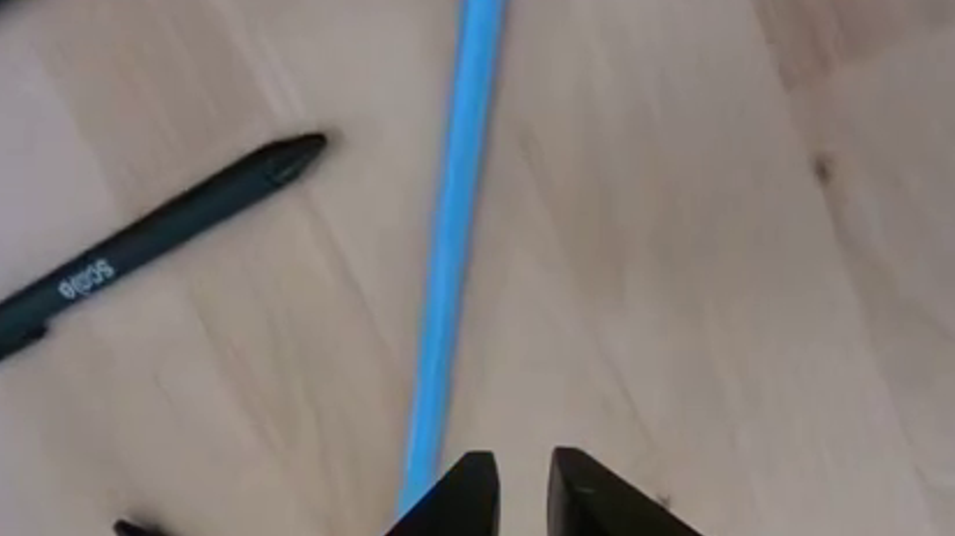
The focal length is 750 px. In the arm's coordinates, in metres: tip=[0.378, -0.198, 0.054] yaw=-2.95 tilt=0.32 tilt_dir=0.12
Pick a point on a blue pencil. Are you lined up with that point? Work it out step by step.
Blue pencil: at (469, 133)
Spot straight below the gripper: (583, 365)
Gap right in the picture ~ -0.024 m
Gap up in the picture ~ 0.048 m
Picture right, in the arm's axes = (cos(yaw), sin(yaw)) = (cos(-2.95), sin(-2.95)) = (-0.982, -0.190)
Picture up, in the arm's axes = (-sin(yaw), cos(yaw)) = (0.190, -0.982)
Move = gap right * picture right + gap up * picture up = -0.024 * (-0.982, -0.190) + 0.048 * (0.190, -0.982) = (0.033, -0.043) m
Target = tip + move = (0.378, -0.198) + (0.033, -0.043) = (0.411, -0.241) m
Distance to move = sqrt(0.033**2 + (-0.043)**2) = 0.054 m
Lined up (within 0.02 m)? 0.054 >= 0.02, so no
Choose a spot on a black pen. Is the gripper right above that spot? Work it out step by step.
Black pen: at (10, 326)
Spot straight below the gripper: (583, 365)
Gap right in the picture ~ -0.153 m
Gap up in the picture ~ -0.003 m
Picture right, in the arm's axes = (cos(yaw), sin(yaw)) = (cos(-2.95), sin(-2.95)) = (-0.982, -0.190)
Picture up, in the arm's axes = (-sin(yaw), cos(yaw)) = (0.190, -0.982)
Move = gap right * picture right + gap up * picture up = -0.153 * (-0.982, -0.190) + (-0.003) * (0.190, -0.982) = (0.150, 0.032) m
Target = tip + move = (0.378, -0.198) + (0.150, 0.032) = (0.528, -0.166) m
Distance to move = sqrt(0.150**2 + 0.032**2) = 0.153 m
Lined up (within 0.02 m)? 0.153 >= 0.02, so no
